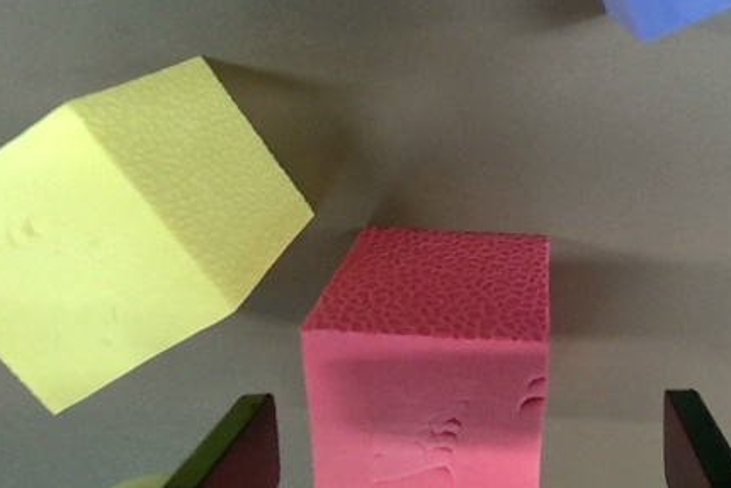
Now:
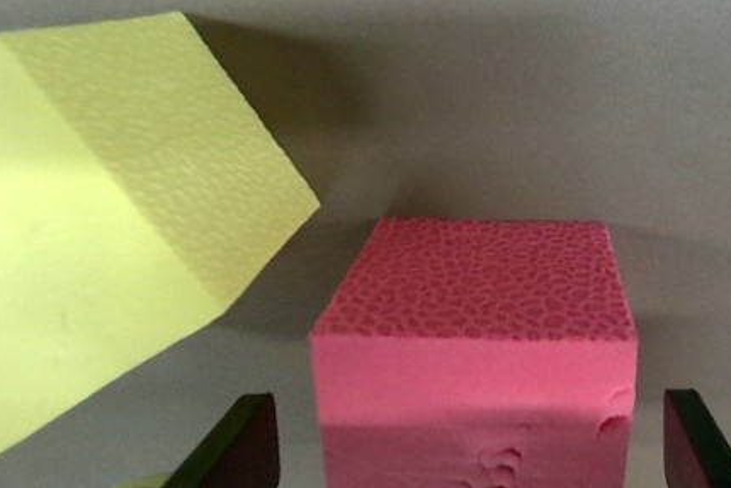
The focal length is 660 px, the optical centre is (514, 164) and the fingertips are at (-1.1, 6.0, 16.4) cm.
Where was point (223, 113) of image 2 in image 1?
[235, 143]
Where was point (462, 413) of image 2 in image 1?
[416, 391]
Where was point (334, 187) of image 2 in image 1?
[325, 200]
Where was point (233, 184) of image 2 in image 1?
[242, 204]
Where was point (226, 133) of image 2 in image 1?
[238, 160]
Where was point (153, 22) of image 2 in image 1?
[180, 70]
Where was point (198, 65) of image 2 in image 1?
[215, 103]
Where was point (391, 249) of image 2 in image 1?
[369, 256]
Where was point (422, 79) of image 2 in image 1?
[398, 115]
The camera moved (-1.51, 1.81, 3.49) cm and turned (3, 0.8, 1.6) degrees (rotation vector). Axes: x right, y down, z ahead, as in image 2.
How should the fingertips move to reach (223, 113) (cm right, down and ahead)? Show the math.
Match in image 1: (235, 143)
Lens distortion: small
With the camera's turn undone = (235, 143) rotated by (-3, -0.8, -1.6) degrees = (224, 186)
Shift in y = 186 − 113 = 73 px
Pixels from centre = 186 − 164 = 22 px
Depth = (focal length × move down − pixels from centre × move ahead) / shift = (660 × 1.81 − 22 × 3.49) / 73 = (1194.6 − 76.78) / 73 = 1117.82 / 73 = 15.3 cm
Right of the camera = (x − centre x) × depth / focal length = (223 − 514) × 15.3 / 660 = -6.7 cm
Down from the camera = (y − centre y) × depth / focal length = (113 − 164) × 15.3 / 660 = -1.2 cm
From the fingertips = (right, down, depth) − fingertips = (-6.7, -1.2, 15.3) − (-1.1, 6.0, 16.4) = (-5.6, -7.2, -1.1) cm
Is that point where the fingertips would close? no
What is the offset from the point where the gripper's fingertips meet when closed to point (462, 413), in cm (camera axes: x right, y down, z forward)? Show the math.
Match in image 1: (416, 391)
Lens distortion: small
With the camera's turn undone = (416, 391) rotated by (-3, -0.8, -1.6) degrees = (412, 434)
Shift in x = 412 − 462 = -50 px
Pixels from centre = 412 − 514 = -102 px
Depth = (focal length × move right − pixels from centre × move ahead) / shift = (660 × (-1.51) − (-102) × 3.49) / (-50) = (-996.6 − (-355.98)) / (-50) = -640.62 / (-50) = 12.8 cm
Right of the camera = (x − centre x) × depth / focal length = (462 − 514) × 12.8 / 660 = -1.0 cm
Down from the camera = (y − centre y) × depth / focal length = (413 − 164) × 12.8 / 660 = 4.8 cm
From the fingertips = (right, down, depth) − fingertips = (-1.0, 4.8, 12.8) − (-1.1, 6.0, 16.4) = (0.1, -1.2, -3.6) cm
Is that point where the fingertips would close? maybe
